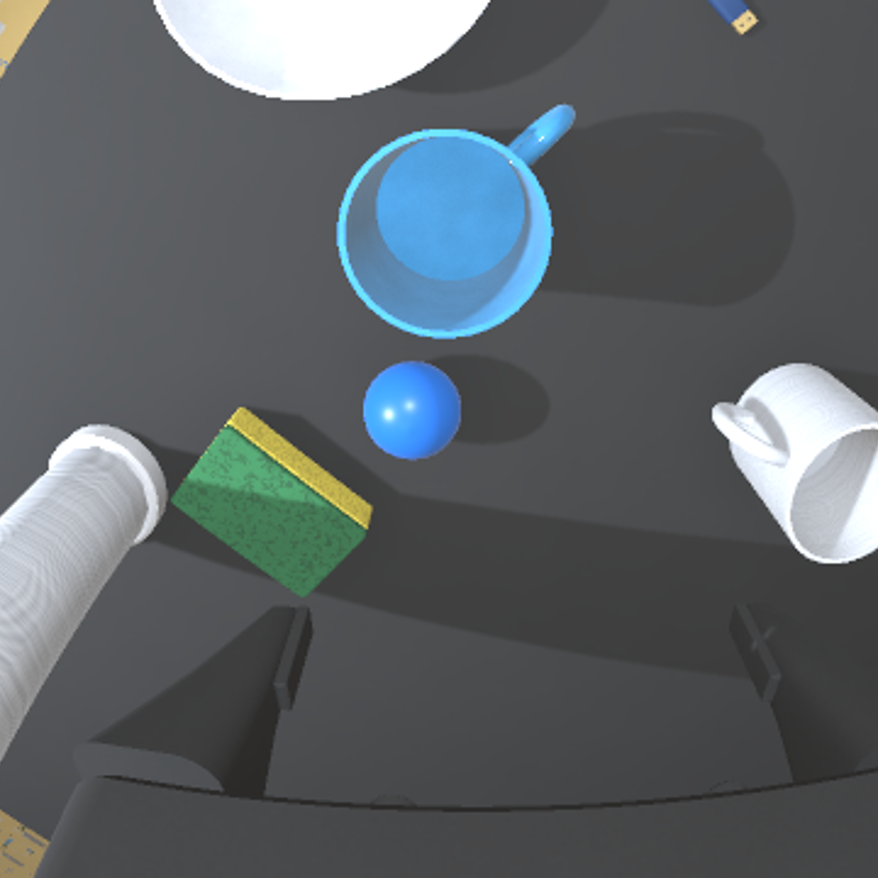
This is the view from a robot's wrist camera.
Query: Could you work out how far sideways the hand needs to shift to line up with the mug near column 449, row 228 (inches)?
Result: 0.8 inches to the left
Query: What about the sponge, within 30 inches of the jaw tips?
Result: yes
Query: With a tolerance of 2 inches, is the gripper pointed at the ball?
Result: no
